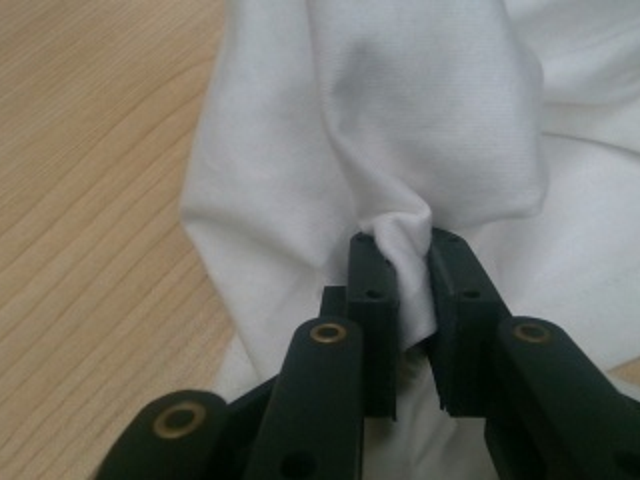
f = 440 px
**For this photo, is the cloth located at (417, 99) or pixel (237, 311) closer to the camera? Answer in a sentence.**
That's the cloth located at (417, 99).

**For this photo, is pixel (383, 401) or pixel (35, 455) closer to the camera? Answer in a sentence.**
That's pixel (383, 401).

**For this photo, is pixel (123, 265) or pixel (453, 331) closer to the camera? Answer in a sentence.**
That's pixel (453, 331).

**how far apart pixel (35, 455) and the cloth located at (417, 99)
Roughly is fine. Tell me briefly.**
Looks like 14 cm.

